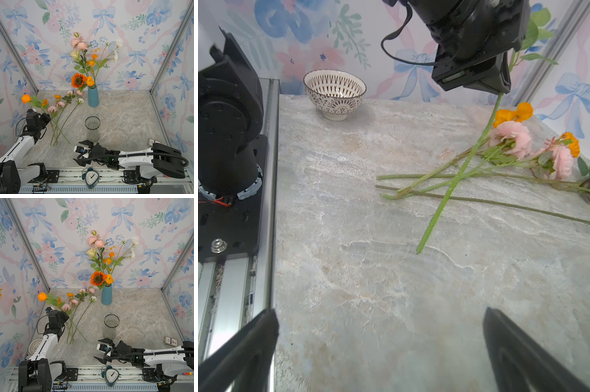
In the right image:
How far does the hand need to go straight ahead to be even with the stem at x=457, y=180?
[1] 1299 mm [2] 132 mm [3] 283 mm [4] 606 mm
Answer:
[3] 283 mm
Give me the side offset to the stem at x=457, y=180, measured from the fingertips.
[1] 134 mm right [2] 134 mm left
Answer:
[1] 134 mm right
